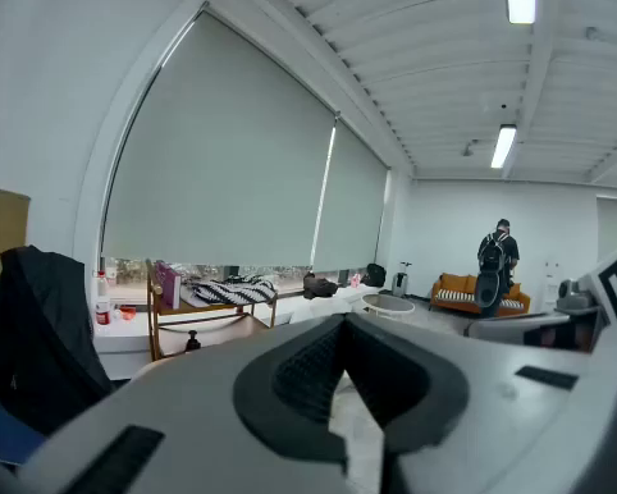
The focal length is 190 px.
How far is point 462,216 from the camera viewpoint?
3065 mm

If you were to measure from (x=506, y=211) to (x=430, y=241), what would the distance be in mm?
1644

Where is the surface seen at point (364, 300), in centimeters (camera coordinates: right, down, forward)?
(62.2, 62.1, 213.6)

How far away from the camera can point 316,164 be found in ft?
6.282

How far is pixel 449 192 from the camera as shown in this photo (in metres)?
3.238

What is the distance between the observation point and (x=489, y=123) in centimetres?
152.7

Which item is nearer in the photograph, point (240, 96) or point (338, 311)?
point (240, 96)

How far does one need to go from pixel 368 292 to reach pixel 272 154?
7.408 feet

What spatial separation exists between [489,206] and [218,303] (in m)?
4.397

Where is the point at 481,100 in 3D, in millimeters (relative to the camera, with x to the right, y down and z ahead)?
(1924, -1632, 1256)

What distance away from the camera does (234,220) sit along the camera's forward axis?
4.648 feet

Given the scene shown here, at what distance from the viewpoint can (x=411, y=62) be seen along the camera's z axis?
119.7 cm

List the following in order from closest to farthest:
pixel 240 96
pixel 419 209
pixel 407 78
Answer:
pixel 240 96
pixel 407 78
pixel 419 209

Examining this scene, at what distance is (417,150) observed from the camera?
9.417 feet

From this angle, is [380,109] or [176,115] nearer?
[176,115]

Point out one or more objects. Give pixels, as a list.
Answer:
- bystander [497,257]

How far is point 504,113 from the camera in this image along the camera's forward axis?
1.237 m

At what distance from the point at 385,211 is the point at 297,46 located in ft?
9.370
